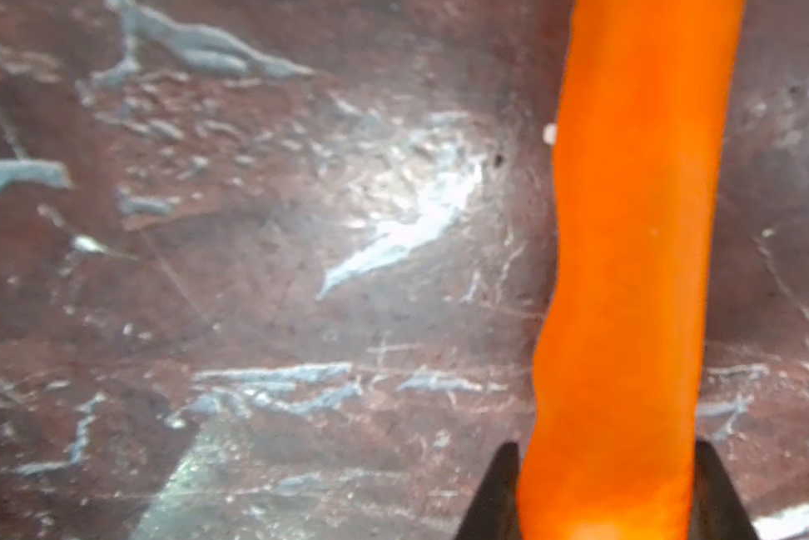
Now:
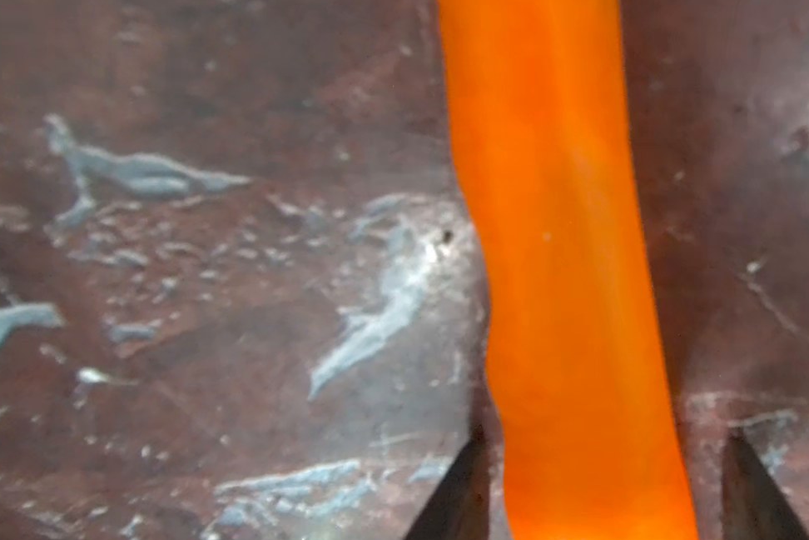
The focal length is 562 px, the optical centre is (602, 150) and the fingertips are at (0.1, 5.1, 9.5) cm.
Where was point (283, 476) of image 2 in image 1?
[269, 370]
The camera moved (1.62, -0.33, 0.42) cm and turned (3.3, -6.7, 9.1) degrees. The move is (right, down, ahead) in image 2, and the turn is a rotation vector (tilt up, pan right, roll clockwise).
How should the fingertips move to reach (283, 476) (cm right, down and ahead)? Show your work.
In image 1: (269, 370)
Lens distortion: small
Corrected for the turn = (269, 370) rotated by (-3.3, 6.7, -9.1) degrees = (384, 438)
Parallax in x = 384 - 283 = 101 px
Pixels from centre = 384 - 602 = -218 px
Depth = (focal length · move right - pixels from centre · move ahead) / parallax = (562 · 1.62 - (-218) · 0.42) / 101 = (910.44 - (-91.56)) / 101 = 1002 / 101 = 9.9 cm
Right of the camera ≈ -5.6 cm
Down from the camera ≈ 5.4 cm
From the fingertips = (right, down, depth) - fingertips = (-5.6, 5.4, 9.9) - (0.1, 5.1, 9.5) = (-5.7, 0.3, 0.4) cm
Would the fingertips close on that exact spot? no
